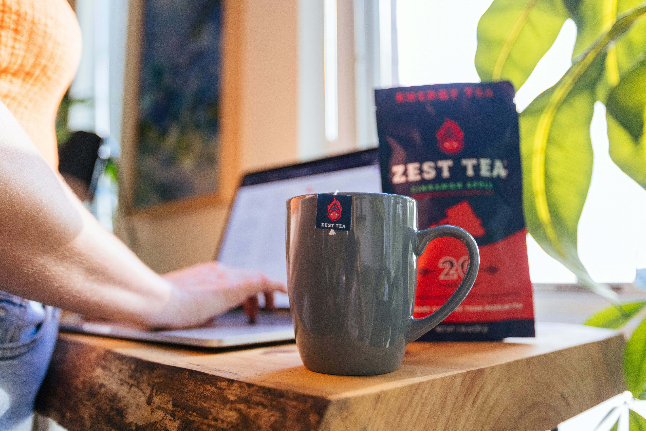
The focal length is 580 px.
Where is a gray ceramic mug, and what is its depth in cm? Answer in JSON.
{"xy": [361, 282], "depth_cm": 30.9}
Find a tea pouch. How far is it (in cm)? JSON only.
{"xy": [466, 196], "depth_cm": 41.7}
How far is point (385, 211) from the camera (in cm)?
31.5
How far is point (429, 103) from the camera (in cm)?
43.1
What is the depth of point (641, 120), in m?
0.41
